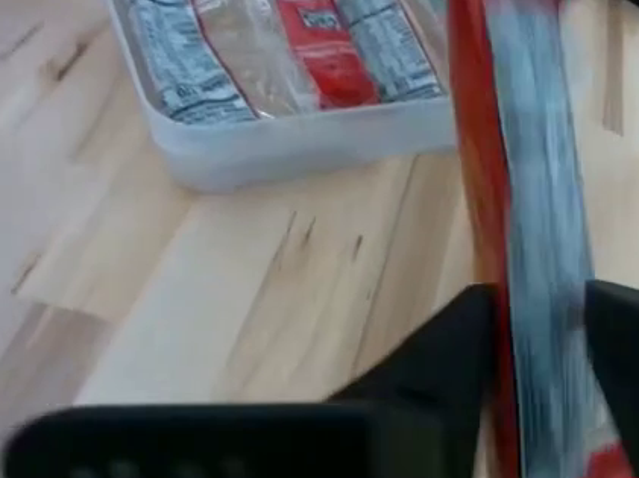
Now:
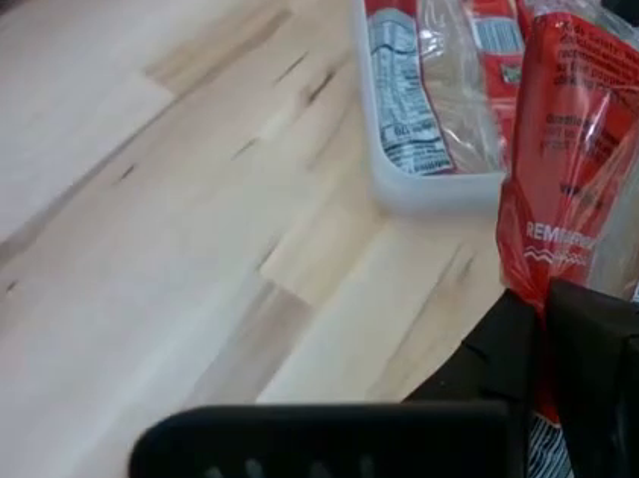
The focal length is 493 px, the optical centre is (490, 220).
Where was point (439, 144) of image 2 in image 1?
[238, 103]
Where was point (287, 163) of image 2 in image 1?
[38, 155]
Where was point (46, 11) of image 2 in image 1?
out of view
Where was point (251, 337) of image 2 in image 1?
[19, 377]
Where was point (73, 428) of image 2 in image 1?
out of view
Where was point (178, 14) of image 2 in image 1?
out of view
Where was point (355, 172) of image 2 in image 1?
[142, 154]
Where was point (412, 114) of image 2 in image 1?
[196, 72]
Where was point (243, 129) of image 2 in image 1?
out of view
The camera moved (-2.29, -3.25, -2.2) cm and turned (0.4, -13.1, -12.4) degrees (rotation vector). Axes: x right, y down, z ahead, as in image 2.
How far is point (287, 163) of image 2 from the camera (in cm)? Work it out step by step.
Same point in image 1: (38, 155)
Lens distortion: small
Corrected for the turn = (38, 155) rotated by (-0.4, 13.1, 12.4) degrees = (231, 98)
Parallax in y = 98 - 163 = -65 px
Pixels from centre = 98 - 220 = -122 px
Depth = (focal length × move down - pixels from centre × move ahead) / parallax = (493 × (-3.25) - (-122) × (-2.2)) / (-65) = (-1602.25 - 268.4) / (-65) = -1870.65 / (-65) = 28.8 cm
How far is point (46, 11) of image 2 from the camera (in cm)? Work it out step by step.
Same point in image 1: out of view, so can't triangulate
Depth by eye ≈ 26.8 cm
